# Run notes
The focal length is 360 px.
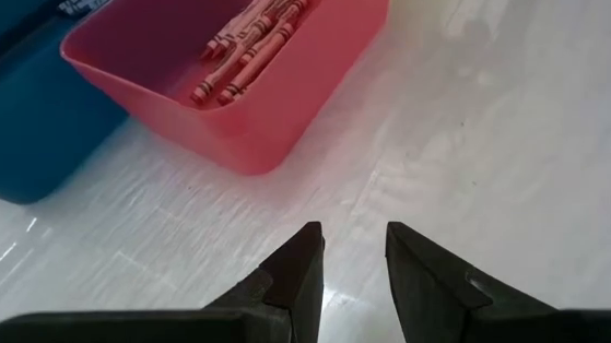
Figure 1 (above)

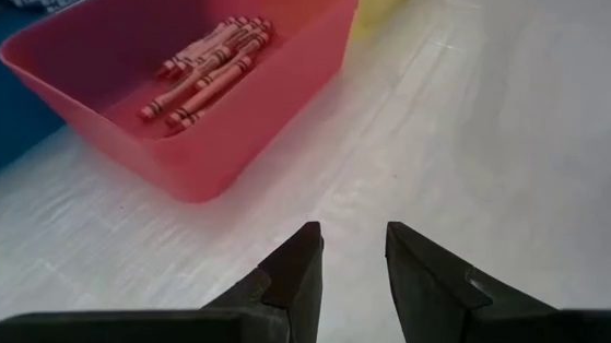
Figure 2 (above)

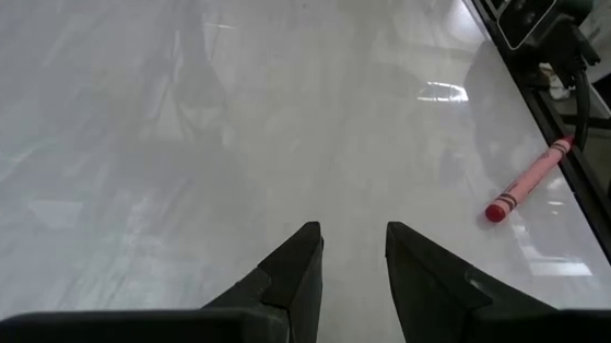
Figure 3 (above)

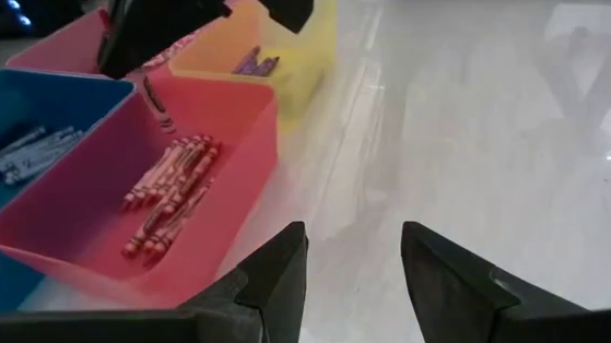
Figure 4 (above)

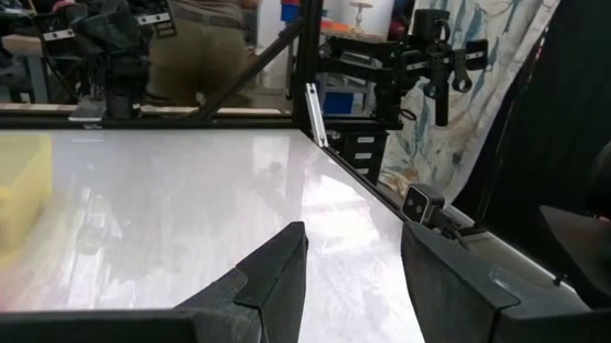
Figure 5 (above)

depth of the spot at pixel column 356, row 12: 298.9cm
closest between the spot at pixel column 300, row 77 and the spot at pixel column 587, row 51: the spot at pixel column 300, row 77
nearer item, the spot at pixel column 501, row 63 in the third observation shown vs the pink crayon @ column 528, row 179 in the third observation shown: the pink crayon @ column 528, row 179 in the third observation shown
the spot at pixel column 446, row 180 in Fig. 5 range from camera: 227.2cm
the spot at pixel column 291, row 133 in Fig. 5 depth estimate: 79.5cm
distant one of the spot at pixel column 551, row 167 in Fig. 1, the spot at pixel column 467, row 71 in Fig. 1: the spot at pixel column 467, row 71 in Fig. 1
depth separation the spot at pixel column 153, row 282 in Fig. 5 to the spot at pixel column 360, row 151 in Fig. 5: 68.5cm
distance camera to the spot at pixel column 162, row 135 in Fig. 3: 16.9cm
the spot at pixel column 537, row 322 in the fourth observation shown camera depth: 4.7cm
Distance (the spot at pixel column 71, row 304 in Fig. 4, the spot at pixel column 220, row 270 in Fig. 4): 10.6cm
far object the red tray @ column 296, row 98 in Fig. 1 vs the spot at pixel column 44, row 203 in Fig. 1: the spot at pixel column 44, row 203 in Fig. 1
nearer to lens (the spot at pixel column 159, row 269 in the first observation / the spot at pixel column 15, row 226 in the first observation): the spot at pixel column 159, row 269 in the first observation
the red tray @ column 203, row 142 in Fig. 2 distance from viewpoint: 17.0cm
